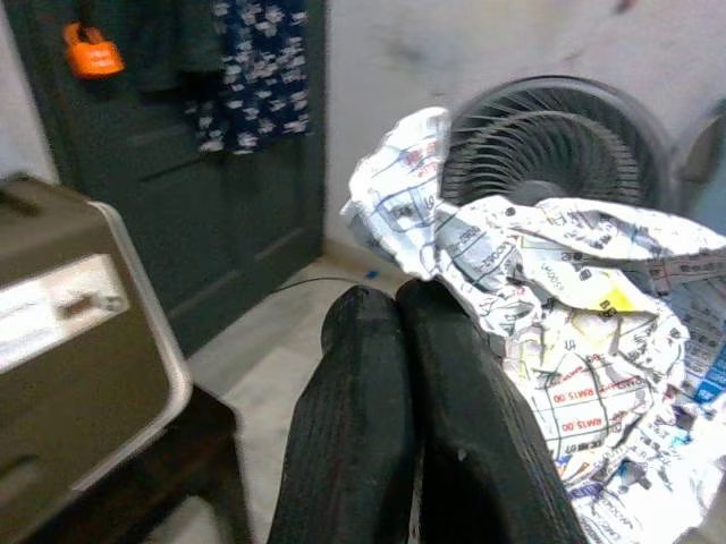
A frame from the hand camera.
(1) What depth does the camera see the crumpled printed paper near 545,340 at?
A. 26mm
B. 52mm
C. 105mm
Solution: C
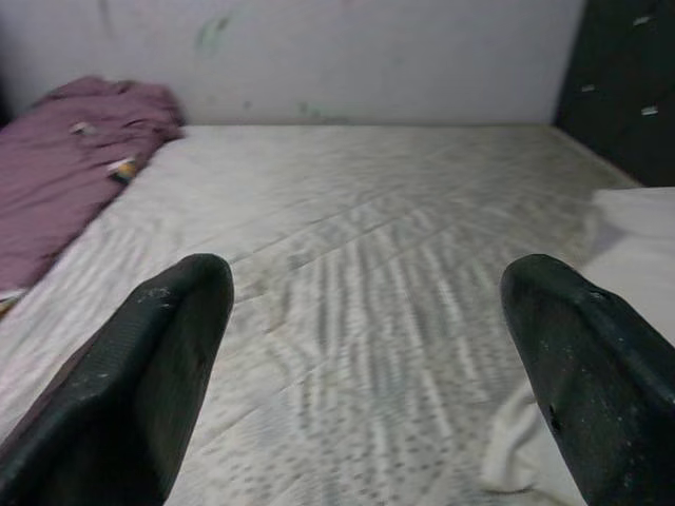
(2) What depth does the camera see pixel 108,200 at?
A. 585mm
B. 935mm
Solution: B
